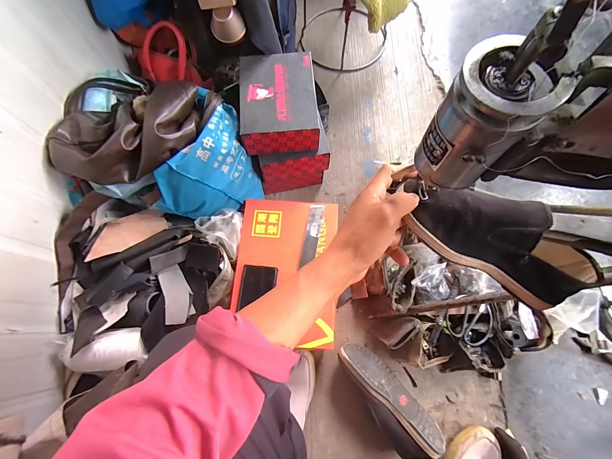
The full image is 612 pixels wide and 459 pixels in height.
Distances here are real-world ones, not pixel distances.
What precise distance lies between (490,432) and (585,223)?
1.711 ft

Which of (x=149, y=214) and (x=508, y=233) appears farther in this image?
(x=149, y=214)

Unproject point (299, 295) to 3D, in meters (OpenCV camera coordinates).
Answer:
(-0.006, 0.061, 0.264)

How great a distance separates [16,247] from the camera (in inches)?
18.56

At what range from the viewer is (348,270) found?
0.924 ft

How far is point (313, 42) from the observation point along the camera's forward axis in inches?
36.28

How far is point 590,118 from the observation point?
168mm

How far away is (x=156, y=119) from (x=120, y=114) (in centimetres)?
8.6

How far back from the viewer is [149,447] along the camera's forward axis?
7.57 inches

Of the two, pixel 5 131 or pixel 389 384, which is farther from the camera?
pixel 389 384

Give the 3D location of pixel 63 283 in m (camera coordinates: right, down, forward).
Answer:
(-0.472, 0.105, 0.555)

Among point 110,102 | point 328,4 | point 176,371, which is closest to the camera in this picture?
point 176,371

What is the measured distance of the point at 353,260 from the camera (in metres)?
0.279

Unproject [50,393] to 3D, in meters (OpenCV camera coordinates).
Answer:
(-0.476, 0.306, 0.531)

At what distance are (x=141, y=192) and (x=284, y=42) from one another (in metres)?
0.542

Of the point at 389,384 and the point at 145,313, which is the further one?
the point at 389,384

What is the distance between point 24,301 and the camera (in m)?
0.490

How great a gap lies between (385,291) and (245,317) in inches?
16.69

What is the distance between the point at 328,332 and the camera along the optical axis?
57.2cm

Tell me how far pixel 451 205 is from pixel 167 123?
20.23 inches

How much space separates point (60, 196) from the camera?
55.5cm

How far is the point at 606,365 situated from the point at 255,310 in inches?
33.50

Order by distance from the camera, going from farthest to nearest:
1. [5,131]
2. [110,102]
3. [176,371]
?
[110,102], [5,131], [176,371]
